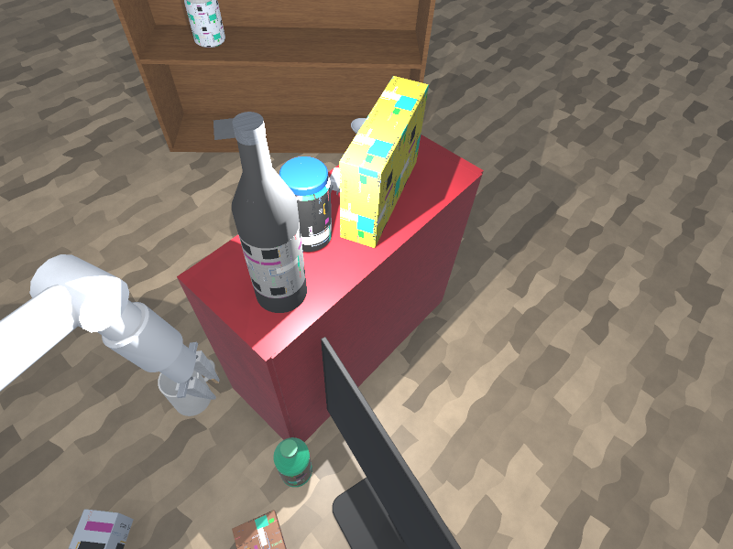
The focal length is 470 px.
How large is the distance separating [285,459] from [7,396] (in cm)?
67.7

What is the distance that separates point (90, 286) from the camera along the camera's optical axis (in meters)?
0.493

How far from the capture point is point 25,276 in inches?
48.09

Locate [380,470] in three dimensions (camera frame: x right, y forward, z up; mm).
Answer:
(22, 740, -310)

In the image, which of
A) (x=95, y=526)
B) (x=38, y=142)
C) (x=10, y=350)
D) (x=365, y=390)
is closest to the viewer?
(x=10, y=350)

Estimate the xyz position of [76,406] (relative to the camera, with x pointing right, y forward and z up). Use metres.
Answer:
(-0.637, 1.031, -0.291)

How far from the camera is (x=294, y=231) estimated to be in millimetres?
565

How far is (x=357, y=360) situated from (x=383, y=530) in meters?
0.326

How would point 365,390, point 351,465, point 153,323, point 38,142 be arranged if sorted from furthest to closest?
point 38,142 > point 365,390 > point 351,465 > point 153,323

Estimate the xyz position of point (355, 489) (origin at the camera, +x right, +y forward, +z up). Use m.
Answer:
(-0.021, 0.945, -0.435)

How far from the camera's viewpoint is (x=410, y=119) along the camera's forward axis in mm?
696

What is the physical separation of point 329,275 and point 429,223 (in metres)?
0.205

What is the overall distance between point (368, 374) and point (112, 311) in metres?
0.659

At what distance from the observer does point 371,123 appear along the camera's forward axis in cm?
68.7

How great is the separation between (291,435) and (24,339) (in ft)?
1.874

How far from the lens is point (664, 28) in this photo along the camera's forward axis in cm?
212.7

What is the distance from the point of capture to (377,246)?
75.9 cm

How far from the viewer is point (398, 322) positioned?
1.021 meters

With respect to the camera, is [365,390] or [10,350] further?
[365,390]

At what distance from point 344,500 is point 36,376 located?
0.753 meters

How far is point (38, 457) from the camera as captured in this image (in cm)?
96.7

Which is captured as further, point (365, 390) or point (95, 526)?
point (365, 390)
